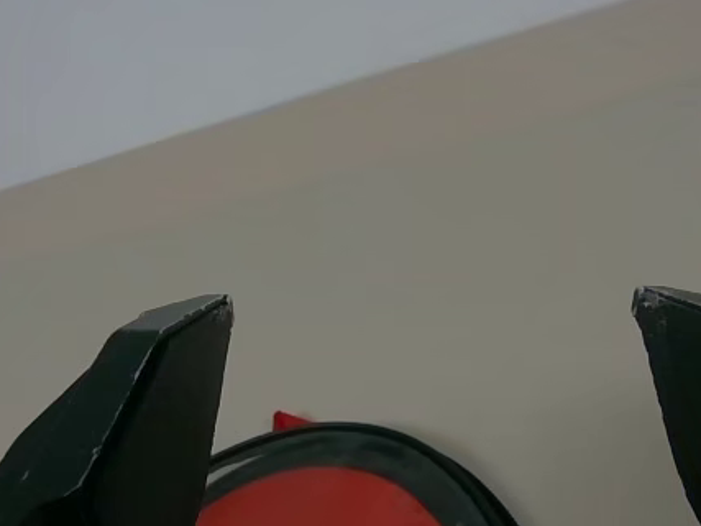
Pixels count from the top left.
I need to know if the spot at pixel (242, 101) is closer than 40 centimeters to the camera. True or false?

false

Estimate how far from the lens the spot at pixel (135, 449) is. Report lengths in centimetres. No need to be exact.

roughly 7 centimeters

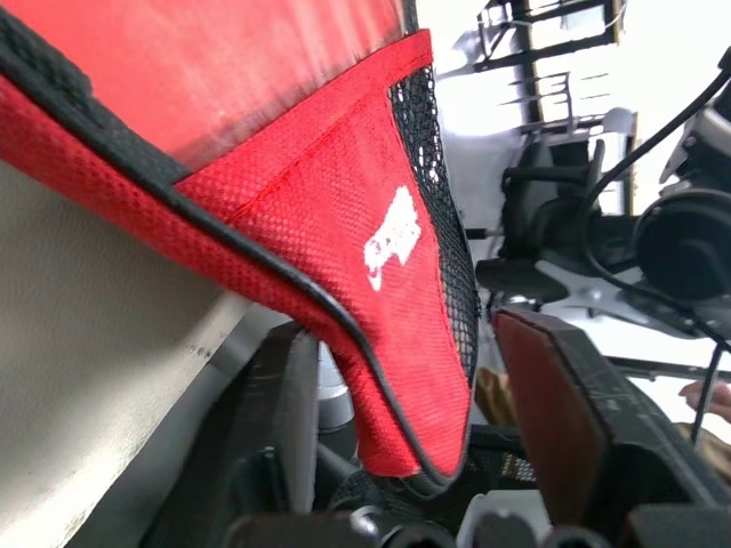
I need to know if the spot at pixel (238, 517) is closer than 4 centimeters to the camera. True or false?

false

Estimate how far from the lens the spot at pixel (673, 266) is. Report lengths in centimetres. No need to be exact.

roughly 22 centimeters

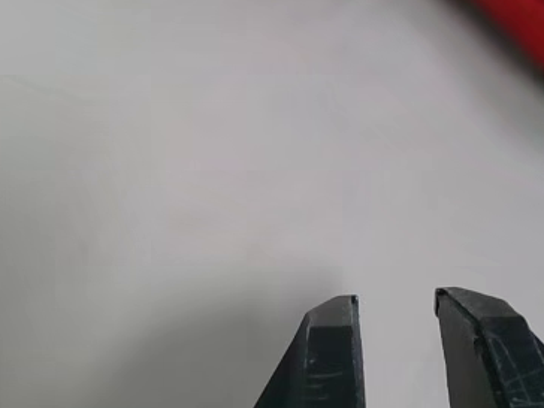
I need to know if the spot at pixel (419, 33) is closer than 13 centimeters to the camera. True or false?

false

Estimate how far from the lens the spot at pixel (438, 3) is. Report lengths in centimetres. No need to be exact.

roughly 19 centimeters

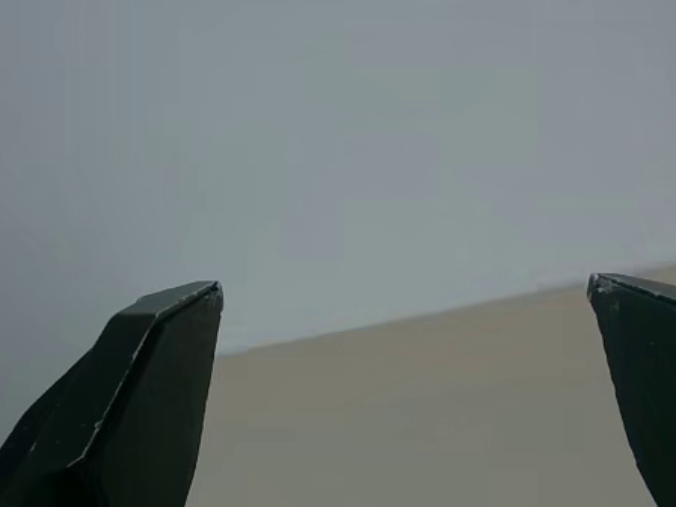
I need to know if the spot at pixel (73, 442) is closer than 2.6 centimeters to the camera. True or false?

false

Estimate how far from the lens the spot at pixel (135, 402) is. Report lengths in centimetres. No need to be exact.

roughly 7 centimeters

